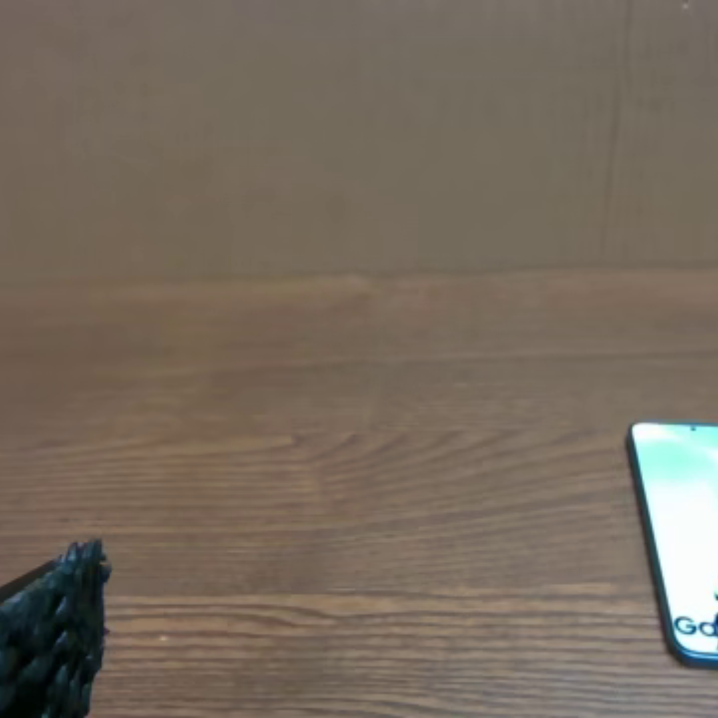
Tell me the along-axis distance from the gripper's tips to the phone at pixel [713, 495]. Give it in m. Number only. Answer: 0.201
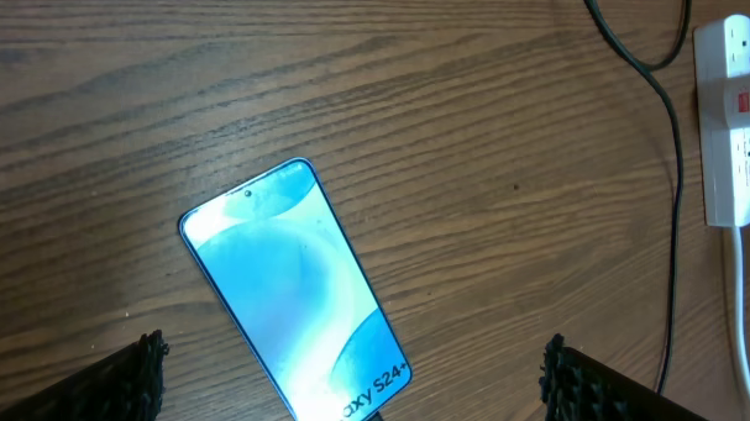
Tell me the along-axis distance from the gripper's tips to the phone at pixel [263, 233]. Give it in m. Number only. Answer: 0.114
